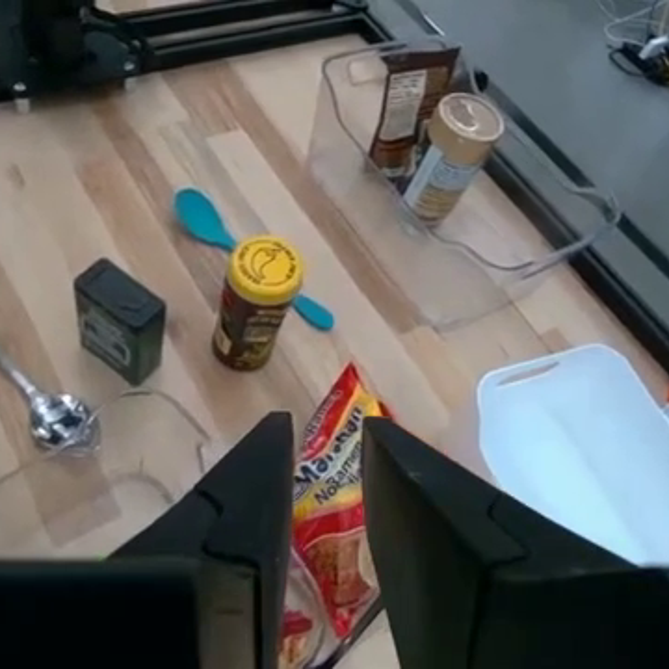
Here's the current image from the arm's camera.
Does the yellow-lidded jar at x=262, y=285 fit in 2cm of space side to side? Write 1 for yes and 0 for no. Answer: 0
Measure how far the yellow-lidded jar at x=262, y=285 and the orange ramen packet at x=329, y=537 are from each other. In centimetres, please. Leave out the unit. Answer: 16.4
